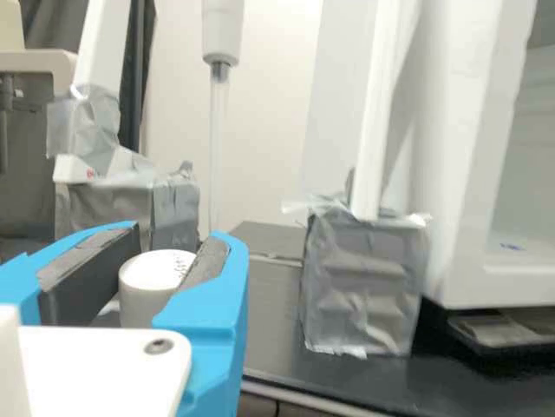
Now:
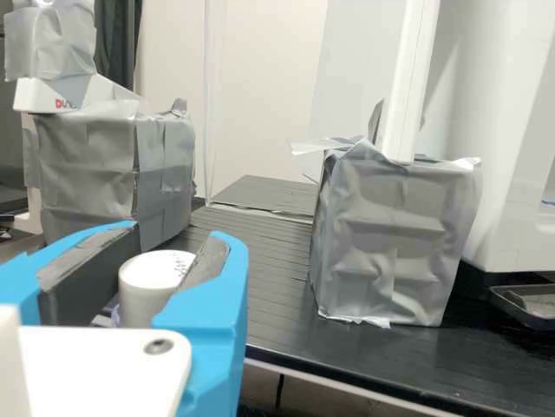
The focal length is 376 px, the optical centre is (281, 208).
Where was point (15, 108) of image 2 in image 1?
[54, 179]
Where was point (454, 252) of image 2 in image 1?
[415, 291]
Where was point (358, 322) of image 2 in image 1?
[340, 355]
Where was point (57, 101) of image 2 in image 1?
[88, 172]
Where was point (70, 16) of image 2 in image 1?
[101, 105]
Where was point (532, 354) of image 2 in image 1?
[484, 376]
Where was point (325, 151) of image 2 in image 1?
[309, 209]
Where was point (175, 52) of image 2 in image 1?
[176, 108]
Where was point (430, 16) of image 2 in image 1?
[383, 109]
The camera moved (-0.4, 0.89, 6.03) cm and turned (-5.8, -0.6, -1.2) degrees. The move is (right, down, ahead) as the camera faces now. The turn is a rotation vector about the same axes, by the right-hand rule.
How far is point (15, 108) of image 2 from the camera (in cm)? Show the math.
Same point in image 1: (54, 179)
Lens distortion: small
With the camera's turn undone = (54, 179) rotated by (5.8, 0.6, 1.2) degrees = (57, 136)
Parallax in x = 57 - 15 = 42 px
Pixels from centre = 57 - 281 = -224 px
Depth = (focal length * move right - pixels from centre * move ahead) / parallax = (376 * (-0.4) - (-224) * 6.03) / 42 = (-150.4 - (-1350.72)) / 42 = 1200.32 / 42 = 28.6 cm
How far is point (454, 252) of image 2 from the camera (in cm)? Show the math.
Same point in image 1: (415, 291)
Lens distortion: small
With the camera's turn undone = (415, 291) rotated by (5.8, 0.6, 1.2) degrees = (416, 255)
Parallax in x = 416 - 454 = -38 px
Pixels from centre = 416 - 281 = 135 px
Depth = (focal length * move right - pixels from centre * move ahead) / parallax = (376 * (-0.4) - 135 * 6.03) / (-38) = (-150.4 - 814.05) / (-38) = -964.45 / (-38) = 25.4 cm
